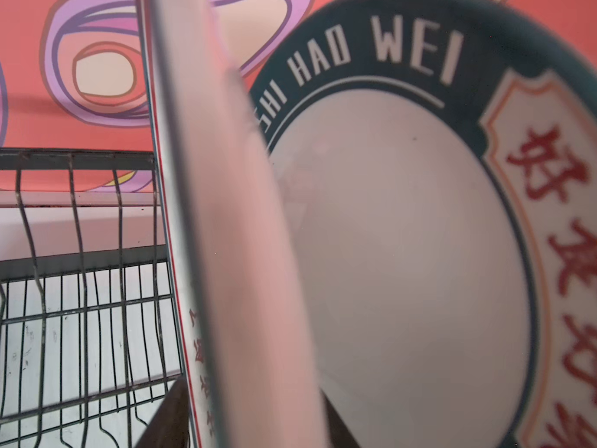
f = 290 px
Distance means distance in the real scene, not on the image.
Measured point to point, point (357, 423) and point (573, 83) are 5 in apart.
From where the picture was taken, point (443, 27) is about 3 in away.
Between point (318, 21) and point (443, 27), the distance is 2 in.
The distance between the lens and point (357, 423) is 5 in.
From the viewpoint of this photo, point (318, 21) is 4 in away.
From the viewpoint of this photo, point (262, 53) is 12 in away.
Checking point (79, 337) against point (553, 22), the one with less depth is point (553, 22).
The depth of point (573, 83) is 2 in.
